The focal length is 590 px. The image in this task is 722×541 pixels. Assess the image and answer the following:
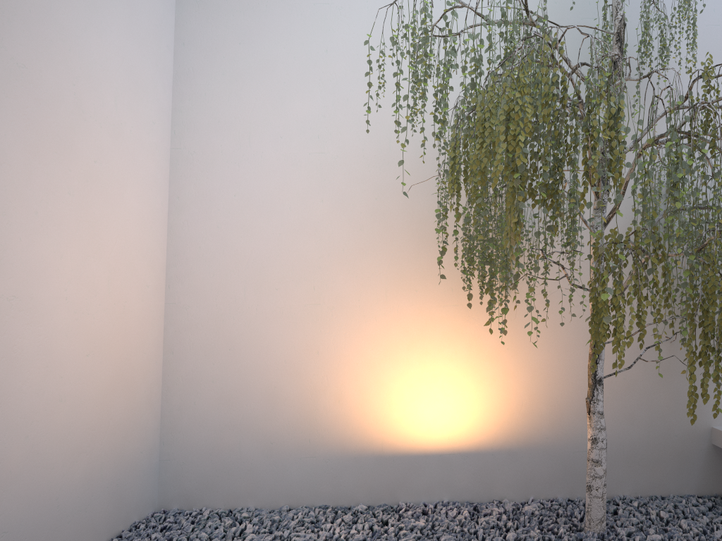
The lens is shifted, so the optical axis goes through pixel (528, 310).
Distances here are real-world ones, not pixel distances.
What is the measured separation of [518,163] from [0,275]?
193cm

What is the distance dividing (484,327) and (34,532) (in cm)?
219

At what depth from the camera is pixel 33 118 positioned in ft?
7.54

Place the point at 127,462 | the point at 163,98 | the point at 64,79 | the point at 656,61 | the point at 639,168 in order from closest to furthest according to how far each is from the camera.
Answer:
the point at 639,168, the point at 64,79, the point at 127,462, the point at 163,98, the point at 656,61

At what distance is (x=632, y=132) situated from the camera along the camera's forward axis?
363 cm

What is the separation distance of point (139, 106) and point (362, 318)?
1.56 meters

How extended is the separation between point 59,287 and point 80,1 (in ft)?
4.08

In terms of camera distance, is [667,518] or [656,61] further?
[656,61]

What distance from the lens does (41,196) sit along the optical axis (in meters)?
2.35

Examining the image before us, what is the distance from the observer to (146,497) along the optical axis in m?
3.18

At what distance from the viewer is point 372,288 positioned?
11.3 feet

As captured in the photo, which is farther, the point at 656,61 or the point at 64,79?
the point at 656,61

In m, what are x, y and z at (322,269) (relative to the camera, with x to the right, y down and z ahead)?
(-1.19, -0.24, 3.42)

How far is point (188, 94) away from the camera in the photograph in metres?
3.37

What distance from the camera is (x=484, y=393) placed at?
3.50 metres

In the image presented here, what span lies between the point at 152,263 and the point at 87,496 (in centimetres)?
121

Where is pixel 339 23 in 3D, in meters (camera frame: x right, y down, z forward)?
(-1.13, -1.68, 3.46)

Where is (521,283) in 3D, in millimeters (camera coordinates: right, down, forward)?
(-42, -161, 3539)

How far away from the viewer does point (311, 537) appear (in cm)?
286

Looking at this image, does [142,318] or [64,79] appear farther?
[142,318]

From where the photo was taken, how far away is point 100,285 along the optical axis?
9.00 ft

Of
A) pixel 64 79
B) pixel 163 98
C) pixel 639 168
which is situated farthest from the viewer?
pixel 163 98

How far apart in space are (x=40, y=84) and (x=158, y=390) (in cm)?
164
